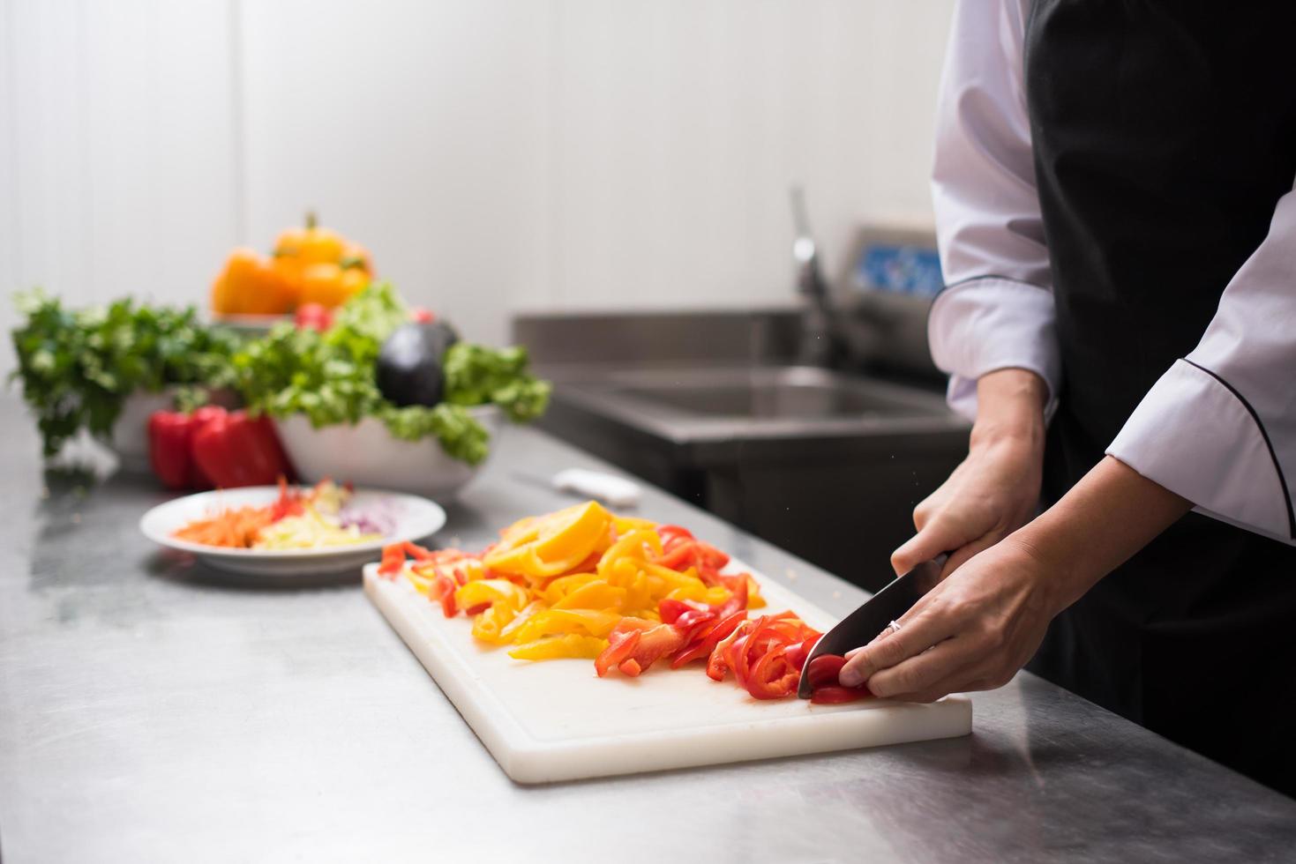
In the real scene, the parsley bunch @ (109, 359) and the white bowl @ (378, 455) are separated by 0.32 m, point to point.
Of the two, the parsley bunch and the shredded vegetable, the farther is the parsley bunch.
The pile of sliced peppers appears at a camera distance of 1.42 m.
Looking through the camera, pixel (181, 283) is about 2.63 m away.
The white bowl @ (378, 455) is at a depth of 1.84 m.
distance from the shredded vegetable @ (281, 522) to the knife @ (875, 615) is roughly 0.57 m
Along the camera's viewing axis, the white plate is 1.63 m out.
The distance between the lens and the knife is 1.36 m.
